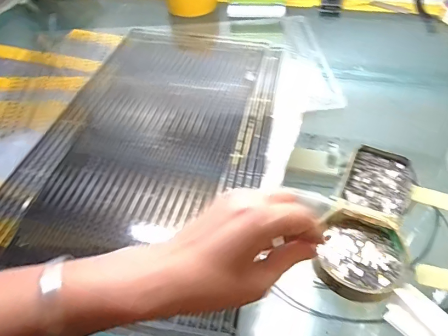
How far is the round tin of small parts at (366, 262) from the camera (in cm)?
34.2
